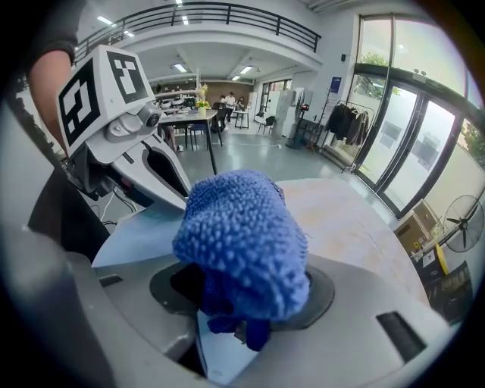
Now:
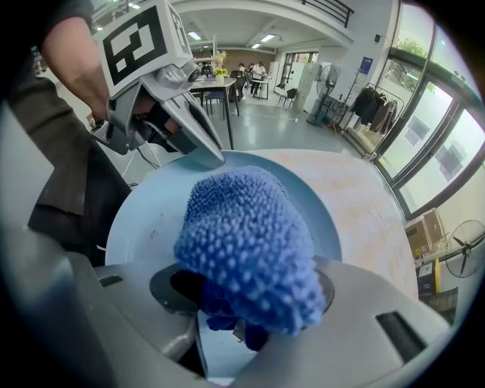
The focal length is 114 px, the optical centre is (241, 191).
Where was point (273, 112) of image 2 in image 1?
[254, 140]
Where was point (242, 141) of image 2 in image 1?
[226, 170]
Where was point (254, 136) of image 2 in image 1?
[238, 164]
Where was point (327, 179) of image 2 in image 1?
[308, 209]
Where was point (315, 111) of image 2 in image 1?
[293, 135]
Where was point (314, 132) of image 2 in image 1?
[294, 154]
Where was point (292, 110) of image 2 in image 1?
[271, 136]
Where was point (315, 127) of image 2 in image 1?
[294, 150]
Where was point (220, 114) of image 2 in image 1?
[204, 144]
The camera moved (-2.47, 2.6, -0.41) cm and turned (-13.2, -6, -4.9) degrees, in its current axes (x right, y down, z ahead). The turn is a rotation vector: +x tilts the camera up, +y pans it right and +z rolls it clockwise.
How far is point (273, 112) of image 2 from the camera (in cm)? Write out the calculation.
In image 1: (254, 140)
Lens distortion: too large to triangulate
Estimated depth: about 237.5 cm
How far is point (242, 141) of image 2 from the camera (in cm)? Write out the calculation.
In image 1: (226, 170)
Lens distortion: small
Without the rotation = (226, 170) rotated by (13.2, 6, 4.9) degrees = (241, 141)
Disparity in x = 241 - 242 = -1 px, too small to triangulate
Estimated depth: about 154.8 cm
